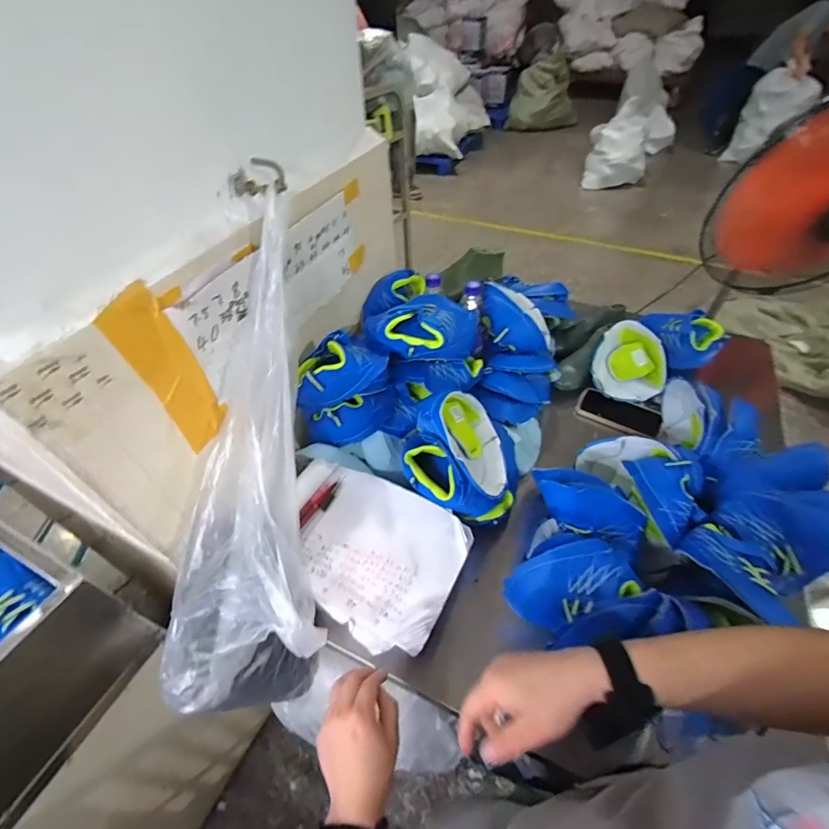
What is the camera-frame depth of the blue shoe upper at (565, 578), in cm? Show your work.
Opposite edges: (509, 607), (628, 556)
Physical size across the line of sight ≈ 16.5 cm
Apparent size = sqrt((628 - 509)^2 + (607 - 556)^2) = 129 px
Focal length ≈ 430 px
Distance from the camera = focal length * physical size / apparent size = 430 * 16.5 / 129 = 55.0 cm
